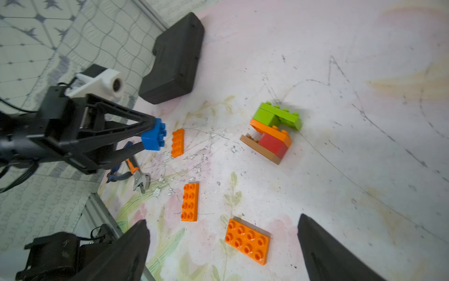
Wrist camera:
Prompt: Teleop check — nudging the hand 20 centimetres forward, would it still be short of the orange brick? Format: JSON
Response: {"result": false}

Prompt: distance left right from fingers to the orange brick? I need it in cm. Format: JSON Count right as positive.
Response: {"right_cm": 3.5}

